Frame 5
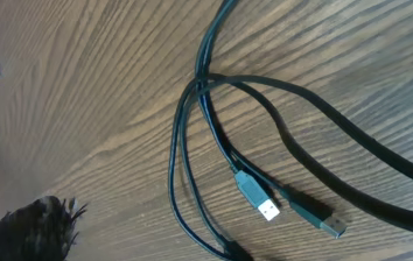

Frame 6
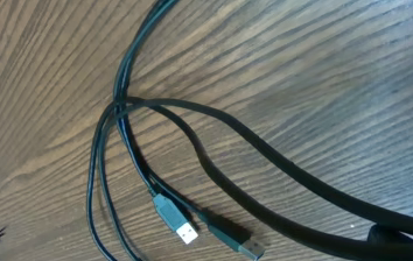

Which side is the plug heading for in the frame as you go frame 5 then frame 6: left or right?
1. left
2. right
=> 1
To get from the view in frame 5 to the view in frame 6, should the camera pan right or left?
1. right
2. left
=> 1
